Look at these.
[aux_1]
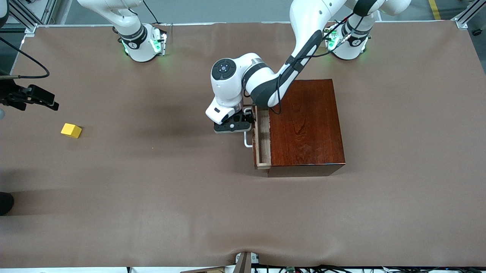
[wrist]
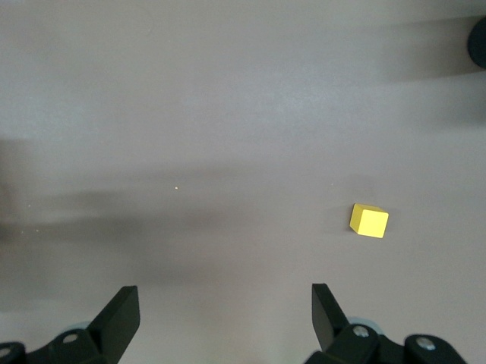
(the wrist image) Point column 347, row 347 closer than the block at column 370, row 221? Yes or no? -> yes
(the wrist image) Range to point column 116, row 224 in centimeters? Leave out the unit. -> 61.1
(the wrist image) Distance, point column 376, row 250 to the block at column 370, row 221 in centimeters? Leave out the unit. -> 9.9
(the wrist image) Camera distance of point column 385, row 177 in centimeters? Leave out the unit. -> 58.0
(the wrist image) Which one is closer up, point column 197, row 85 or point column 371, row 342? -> point column 371, row 342
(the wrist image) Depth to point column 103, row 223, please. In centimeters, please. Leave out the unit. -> 61.1
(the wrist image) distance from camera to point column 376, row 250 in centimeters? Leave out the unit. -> 60.7
